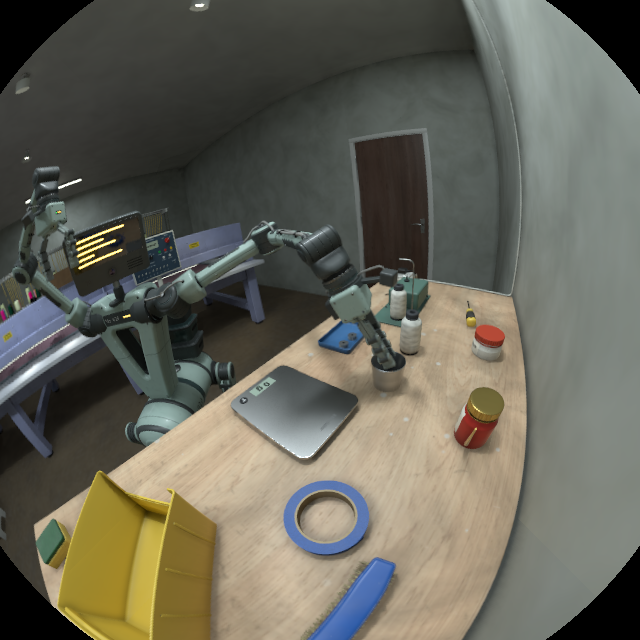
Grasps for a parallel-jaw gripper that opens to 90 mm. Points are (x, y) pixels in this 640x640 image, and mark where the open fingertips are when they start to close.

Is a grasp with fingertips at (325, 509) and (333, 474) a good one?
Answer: Yes

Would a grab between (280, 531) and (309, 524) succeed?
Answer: Yes

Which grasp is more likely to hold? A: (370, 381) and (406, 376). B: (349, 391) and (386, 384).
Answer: A

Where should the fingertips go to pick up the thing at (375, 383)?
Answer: [[365, 377], [403, 385]]

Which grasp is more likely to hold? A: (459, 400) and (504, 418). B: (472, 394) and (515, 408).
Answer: A

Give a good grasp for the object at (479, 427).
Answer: [[458, 403], [502, 424]]

